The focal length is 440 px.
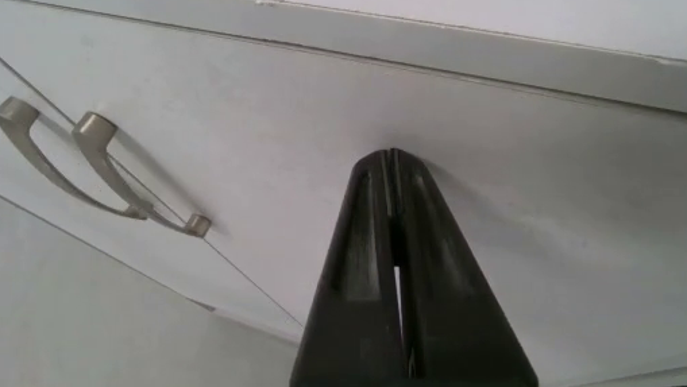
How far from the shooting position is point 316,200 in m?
0.195

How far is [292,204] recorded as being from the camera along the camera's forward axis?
20.9 centimetres

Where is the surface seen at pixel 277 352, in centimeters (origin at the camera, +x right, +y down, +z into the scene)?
(-13.3, 31.9, 89.3)

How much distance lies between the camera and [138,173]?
0.237 m

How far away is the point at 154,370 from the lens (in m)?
0.860

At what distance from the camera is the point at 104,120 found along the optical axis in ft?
0.615

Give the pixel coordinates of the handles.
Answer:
(104, 170)

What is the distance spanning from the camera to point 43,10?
5.68 inches

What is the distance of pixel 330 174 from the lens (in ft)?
0.556

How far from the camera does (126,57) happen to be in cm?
14.6

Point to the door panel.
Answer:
(576,229)
